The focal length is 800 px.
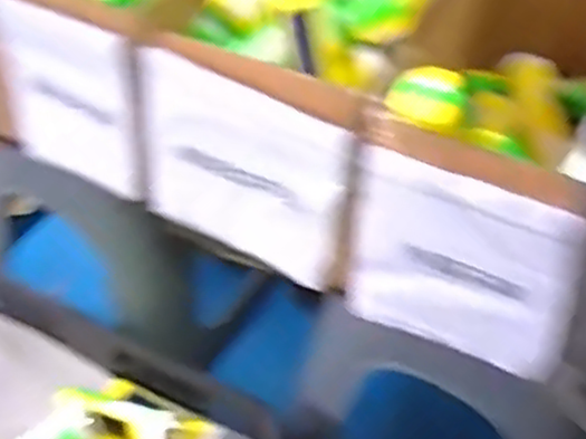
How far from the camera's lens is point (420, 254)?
691 mm

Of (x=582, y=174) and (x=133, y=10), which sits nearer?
(x=582, y=174)

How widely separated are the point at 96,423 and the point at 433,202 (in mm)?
597

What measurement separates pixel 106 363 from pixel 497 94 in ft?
2.04

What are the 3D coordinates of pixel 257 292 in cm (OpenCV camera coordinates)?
(-5.3, 10.7, 119.8)

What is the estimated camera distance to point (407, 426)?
1265 mm

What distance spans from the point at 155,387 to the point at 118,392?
2.04 inches

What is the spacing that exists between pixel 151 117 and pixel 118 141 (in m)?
0.07

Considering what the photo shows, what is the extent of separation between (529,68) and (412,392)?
55.3cm

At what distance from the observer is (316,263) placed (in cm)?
77.8

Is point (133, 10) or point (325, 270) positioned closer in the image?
point (133, 10)

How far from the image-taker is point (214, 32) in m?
0.72

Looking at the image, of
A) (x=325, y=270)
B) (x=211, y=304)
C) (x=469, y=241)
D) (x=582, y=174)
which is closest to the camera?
(x=582, y=174)

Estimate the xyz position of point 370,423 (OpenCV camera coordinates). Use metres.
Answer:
(0.124, 0.326, 1.302)

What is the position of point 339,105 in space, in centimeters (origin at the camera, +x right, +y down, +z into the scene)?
(3.7, -9.1, 63.0)

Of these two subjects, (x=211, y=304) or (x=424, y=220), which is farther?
(x=211, y=304)

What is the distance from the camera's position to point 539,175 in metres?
0.58

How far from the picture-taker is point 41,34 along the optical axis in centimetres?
72.3

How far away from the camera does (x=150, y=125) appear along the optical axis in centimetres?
74.2

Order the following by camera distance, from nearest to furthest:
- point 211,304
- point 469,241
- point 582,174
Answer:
point 582,174
point 469,241
point 211,304

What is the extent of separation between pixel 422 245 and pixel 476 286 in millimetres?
59

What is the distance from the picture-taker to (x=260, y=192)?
0.75 m

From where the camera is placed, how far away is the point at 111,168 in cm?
82.9
